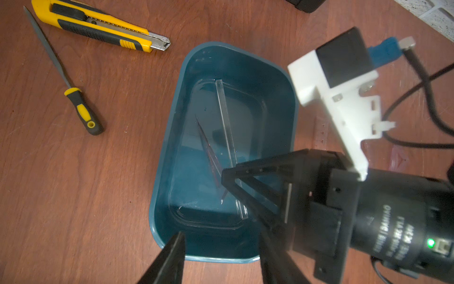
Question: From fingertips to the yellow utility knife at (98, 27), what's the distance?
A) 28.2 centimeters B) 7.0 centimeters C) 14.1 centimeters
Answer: A) 28.2 centimeters

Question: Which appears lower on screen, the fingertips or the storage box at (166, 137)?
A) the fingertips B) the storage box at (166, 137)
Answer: A) the fingertips

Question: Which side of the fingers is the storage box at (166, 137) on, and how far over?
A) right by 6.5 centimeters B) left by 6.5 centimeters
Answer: B) left by 6.5 centimeters

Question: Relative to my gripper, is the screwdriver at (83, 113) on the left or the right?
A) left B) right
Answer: A) left

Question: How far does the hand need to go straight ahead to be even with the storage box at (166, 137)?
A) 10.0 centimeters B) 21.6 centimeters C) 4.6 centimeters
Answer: A) 10.0 centimeters

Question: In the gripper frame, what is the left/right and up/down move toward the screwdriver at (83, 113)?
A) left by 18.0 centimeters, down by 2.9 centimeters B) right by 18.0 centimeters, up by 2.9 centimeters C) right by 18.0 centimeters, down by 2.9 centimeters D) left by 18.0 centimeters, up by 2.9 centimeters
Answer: D) left by 18.0 centimeters, up by 2.9 centimeters

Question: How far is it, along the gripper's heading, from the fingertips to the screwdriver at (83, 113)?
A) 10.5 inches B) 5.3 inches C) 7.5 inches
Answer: B) 5.3 inches

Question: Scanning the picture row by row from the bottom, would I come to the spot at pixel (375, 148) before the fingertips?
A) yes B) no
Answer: B) no

